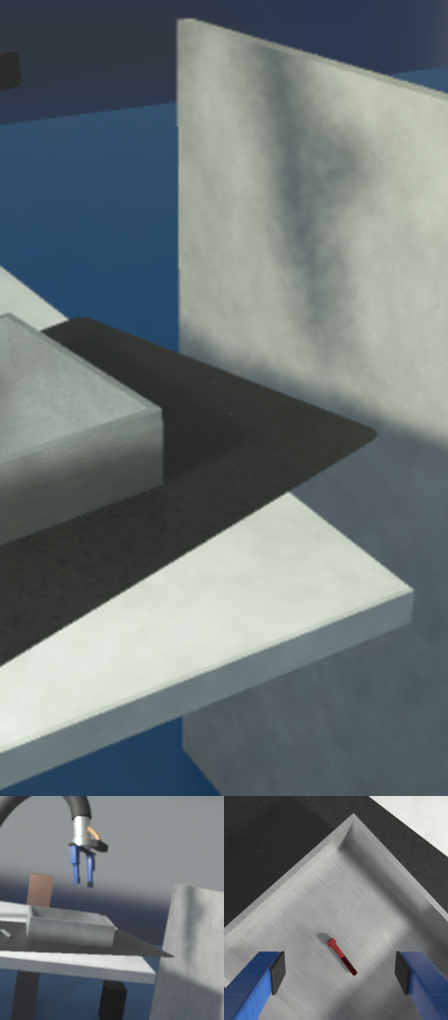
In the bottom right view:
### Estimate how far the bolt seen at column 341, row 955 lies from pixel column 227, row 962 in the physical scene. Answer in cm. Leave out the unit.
13.1

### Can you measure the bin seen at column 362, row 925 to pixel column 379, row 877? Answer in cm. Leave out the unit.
7.2

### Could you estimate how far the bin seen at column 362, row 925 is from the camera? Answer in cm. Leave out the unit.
26.9

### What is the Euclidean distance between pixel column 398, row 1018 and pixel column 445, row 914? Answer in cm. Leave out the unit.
15.2

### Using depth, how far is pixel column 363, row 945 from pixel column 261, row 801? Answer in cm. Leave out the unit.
24.0

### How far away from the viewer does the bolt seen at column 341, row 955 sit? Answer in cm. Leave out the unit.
25.3

